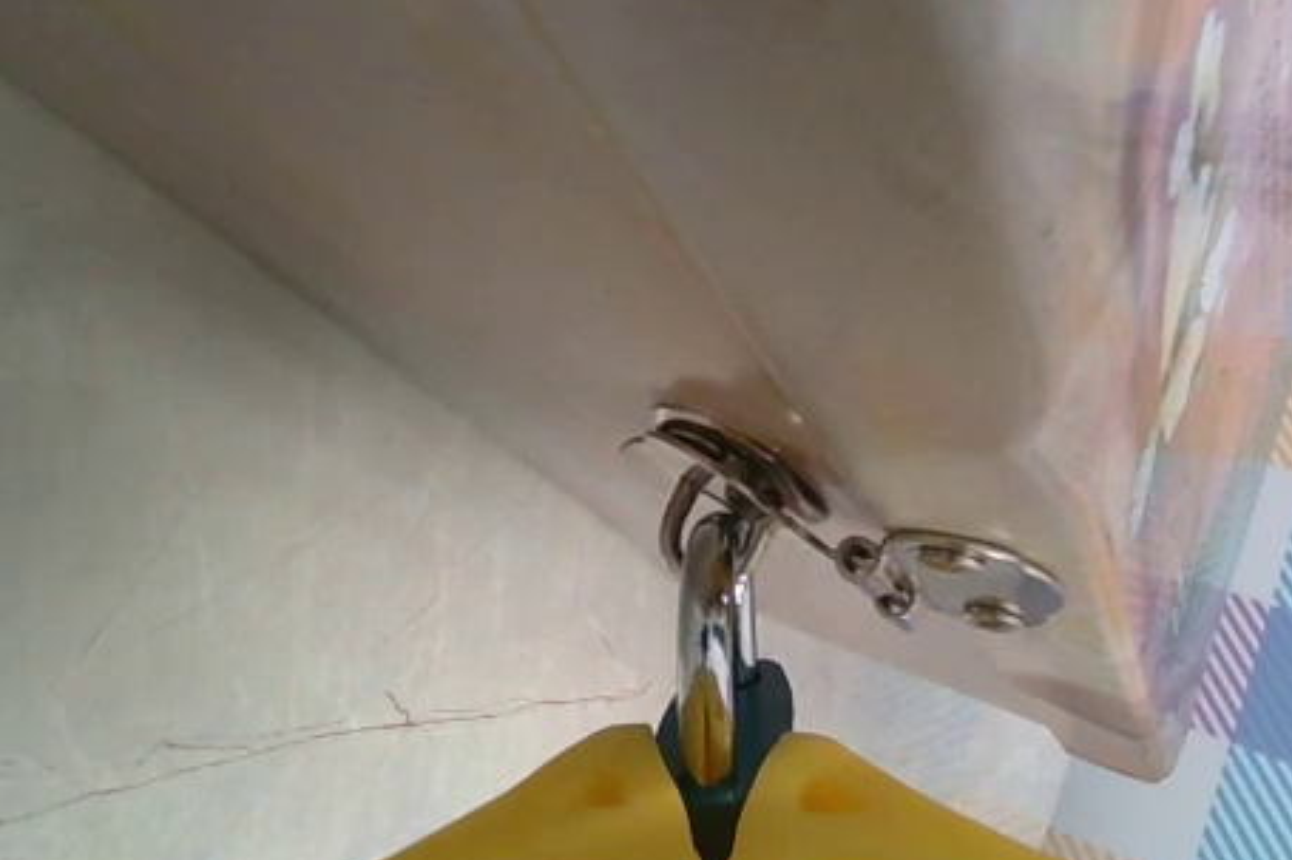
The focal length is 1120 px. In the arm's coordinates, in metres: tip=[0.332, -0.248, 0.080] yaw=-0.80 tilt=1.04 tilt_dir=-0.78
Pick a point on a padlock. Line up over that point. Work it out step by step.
Padlock: at (731, 730)
Spot straight below the gripper: (241, 593)
Gap right in the image ≈ -0.001 m
Gap up in the image ≈ 0.011 m (measured parallel to the ground, though from here the point appears below the landing spot)
Image right, in the arm's axes = (cos(yaw), sin(yaw)) = (cos(-0.80), sin(-0.80)) = (0.697, -0.717)
Image up, in the arm's axes = (-sin(yaw), cos(yaw)) = (0.717, 0.697)
Move = gap right × image right + gap up × image up = -0.001 × (0.697, -0.717) + 0.011 × (0.717, 0.697) = (0.007, 0.008) m
Target = tip + move = (0.332, -0.248) + (0.007, 0.008) = (0.339, -0.240) m
Length of the move = √(0.007² + 0.008²) = 0.011 m
Lined up before the move (within 0.02 m)? 0.011 < 0.02, so yes
